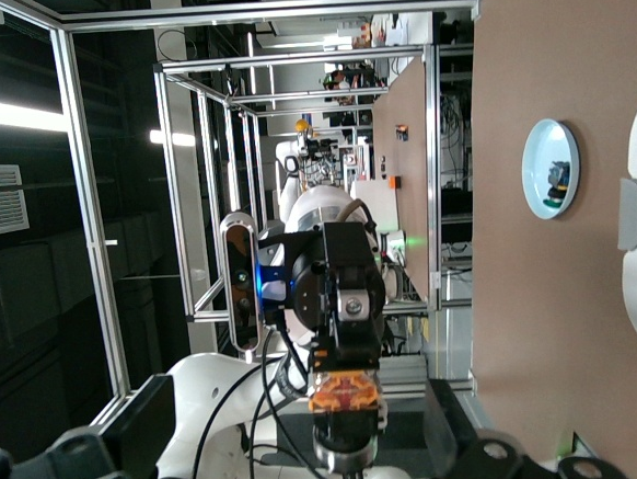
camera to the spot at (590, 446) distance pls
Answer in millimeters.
708 millimeters
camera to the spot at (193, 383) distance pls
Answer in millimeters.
591 millimeters
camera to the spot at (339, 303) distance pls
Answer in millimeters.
230 millimeters
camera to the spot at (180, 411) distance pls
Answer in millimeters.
577 millimeters
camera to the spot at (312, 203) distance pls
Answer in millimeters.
461 millimeters
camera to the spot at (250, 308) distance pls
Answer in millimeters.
379 millimeters
